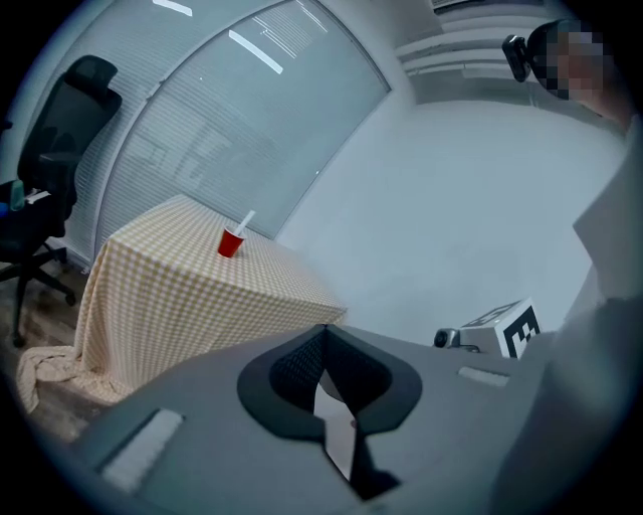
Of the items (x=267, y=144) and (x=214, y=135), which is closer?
(x=214, y=135)

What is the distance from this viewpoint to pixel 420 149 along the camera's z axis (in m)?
0.615

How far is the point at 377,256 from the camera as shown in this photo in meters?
0.656

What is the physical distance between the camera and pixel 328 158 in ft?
2.960

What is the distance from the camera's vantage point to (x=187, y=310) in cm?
27.1

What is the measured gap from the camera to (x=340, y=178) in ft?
2.818

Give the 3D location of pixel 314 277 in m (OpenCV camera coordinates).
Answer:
(-0.038, 0.104, 0.756)

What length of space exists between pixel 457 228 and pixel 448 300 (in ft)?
0.914

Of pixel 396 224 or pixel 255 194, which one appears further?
pixel 255 194

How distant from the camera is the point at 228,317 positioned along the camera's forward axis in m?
0.345

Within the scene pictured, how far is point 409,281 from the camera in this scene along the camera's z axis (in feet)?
1.814

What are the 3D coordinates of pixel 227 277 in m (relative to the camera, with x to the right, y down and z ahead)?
(-0.232, 0.050, 0.334)

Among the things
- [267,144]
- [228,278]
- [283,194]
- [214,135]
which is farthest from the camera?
[283,194]

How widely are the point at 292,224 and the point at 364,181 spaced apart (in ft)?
1.682

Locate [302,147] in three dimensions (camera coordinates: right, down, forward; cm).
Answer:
(-11.9, -66.3, 80.0)

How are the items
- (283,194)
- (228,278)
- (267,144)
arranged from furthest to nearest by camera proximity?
(283,194), (267,144), (228,278)

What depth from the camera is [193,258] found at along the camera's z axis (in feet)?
0.987

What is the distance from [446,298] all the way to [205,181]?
47.49 inches

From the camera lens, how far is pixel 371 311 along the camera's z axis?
2.019ft

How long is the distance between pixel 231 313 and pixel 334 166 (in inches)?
38.34

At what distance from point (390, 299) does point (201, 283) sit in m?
0.632

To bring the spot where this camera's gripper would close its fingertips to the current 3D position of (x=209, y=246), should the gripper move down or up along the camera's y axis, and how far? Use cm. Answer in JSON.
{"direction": "up", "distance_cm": 8.2}

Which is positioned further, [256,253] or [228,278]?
[256,253]

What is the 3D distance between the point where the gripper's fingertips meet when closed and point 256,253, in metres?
0.538

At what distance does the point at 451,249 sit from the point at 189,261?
2.695 ft

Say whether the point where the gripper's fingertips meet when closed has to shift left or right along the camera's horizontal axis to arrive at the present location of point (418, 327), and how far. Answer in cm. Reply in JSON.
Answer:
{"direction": "right", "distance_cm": 35.6}

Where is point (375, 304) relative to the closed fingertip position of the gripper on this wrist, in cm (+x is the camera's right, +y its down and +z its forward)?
(21.7, 15.1, 50.3)
